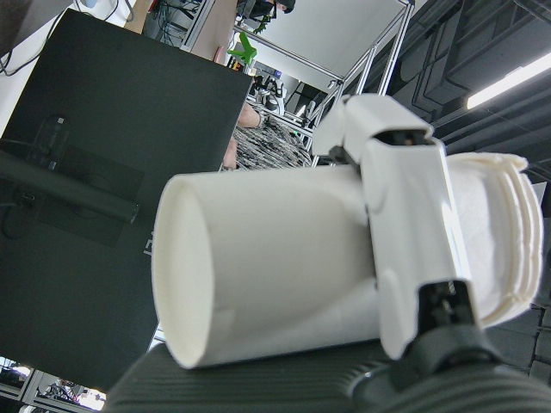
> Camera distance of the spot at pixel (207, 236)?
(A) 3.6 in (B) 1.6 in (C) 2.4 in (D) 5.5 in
A
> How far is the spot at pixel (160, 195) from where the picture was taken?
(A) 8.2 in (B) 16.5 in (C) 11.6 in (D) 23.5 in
D
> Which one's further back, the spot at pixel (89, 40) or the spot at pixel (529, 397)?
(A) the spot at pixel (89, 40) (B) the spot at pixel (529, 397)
A
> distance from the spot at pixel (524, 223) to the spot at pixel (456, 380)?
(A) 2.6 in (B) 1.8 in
A
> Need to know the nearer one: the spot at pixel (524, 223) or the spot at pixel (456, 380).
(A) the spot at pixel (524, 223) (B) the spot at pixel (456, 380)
B
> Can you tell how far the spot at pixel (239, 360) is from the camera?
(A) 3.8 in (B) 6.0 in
A
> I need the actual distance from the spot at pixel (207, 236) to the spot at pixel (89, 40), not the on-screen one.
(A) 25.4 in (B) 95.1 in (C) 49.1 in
A
